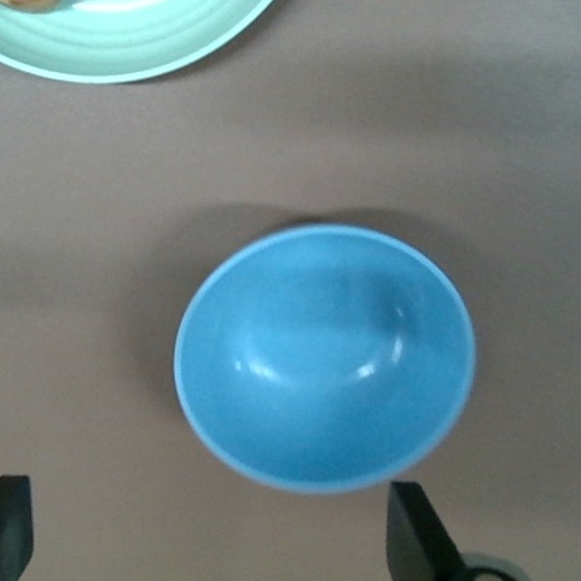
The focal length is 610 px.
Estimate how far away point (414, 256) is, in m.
0.252
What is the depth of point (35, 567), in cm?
39.1
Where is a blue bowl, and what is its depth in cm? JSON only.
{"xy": [325, 349], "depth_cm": 32.4}
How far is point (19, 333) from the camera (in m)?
0.330
